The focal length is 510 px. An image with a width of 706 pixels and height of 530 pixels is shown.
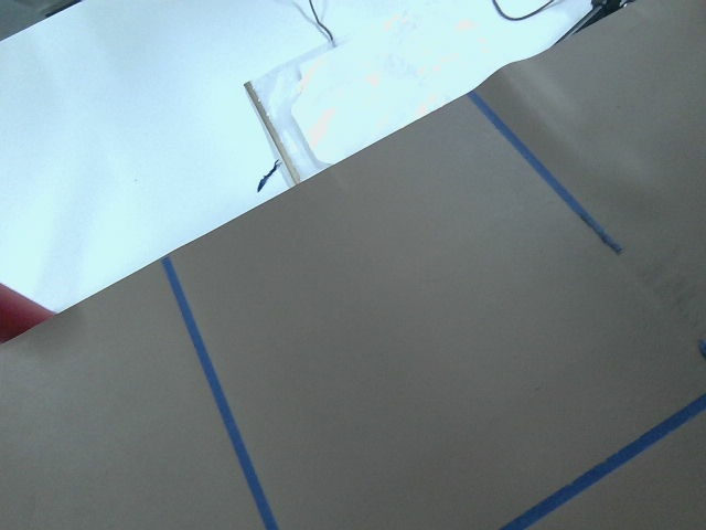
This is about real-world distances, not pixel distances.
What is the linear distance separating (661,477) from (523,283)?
0.583ft

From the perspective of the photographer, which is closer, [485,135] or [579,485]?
[579,485]

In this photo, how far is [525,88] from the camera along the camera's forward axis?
548 millimetres

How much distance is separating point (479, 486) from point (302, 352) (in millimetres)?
180

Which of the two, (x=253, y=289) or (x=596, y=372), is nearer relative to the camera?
(x=596, y=372)

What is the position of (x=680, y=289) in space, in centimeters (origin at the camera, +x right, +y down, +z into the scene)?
(27.5, 1.8, 43.1)

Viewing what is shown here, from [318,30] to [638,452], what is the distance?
0.707 m

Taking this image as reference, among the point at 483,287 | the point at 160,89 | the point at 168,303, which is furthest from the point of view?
the point at 160,89

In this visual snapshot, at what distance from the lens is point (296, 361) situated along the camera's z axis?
17.82 inches

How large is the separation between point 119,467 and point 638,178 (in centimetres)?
53.1

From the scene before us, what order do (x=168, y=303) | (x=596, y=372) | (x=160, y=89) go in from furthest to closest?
1. (x=160, y=89)
2. (x=168, y=303)
3. (x=596, y=372)

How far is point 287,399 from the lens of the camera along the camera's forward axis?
17.29 inches

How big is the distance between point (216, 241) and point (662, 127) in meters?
0.456

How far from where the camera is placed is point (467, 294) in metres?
0.457

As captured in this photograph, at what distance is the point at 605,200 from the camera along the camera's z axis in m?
0.477

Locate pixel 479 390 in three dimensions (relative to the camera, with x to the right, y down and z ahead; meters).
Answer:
(0.103, 0.100, 0.420)

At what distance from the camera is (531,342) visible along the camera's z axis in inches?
16.93

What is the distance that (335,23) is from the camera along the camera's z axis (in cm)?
80.1

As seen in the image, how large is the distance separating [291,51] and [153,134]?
0.799 ft

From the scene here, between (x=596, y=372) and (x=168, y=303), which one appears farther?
(x=168, y=303)

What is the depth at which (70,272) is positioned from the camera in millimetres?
608

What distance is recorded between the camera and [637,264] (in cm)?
44.5

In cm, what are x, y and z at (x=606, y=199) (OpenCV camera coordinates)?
(23.5, -6.4, 47.7)
